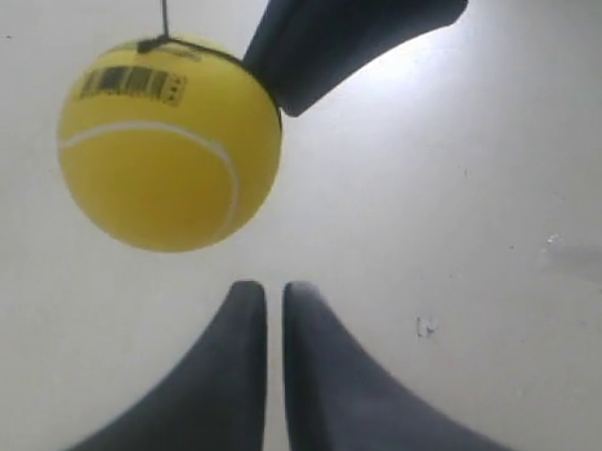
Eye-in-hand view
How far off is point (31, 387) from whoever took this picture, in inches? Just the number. 11.2
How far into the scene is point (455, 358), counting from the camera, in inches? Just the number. 11.7
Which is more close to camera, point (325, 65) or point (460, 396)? point (325, 65)
